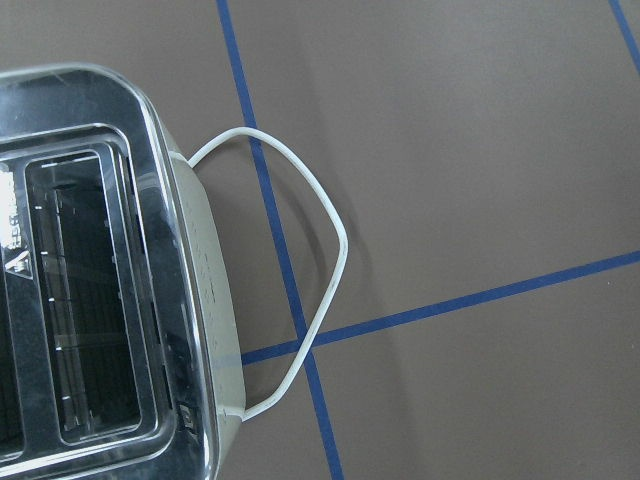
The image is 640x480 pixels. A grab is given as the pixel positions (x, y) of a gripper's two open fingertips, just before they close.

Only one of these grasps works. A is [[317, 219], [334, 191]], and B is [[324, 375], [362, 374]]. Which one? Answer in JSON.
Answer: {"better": "A", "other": "misses"}

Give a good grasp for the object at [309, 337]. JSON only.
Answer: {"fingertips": [[320, 264], [357, 263]]}

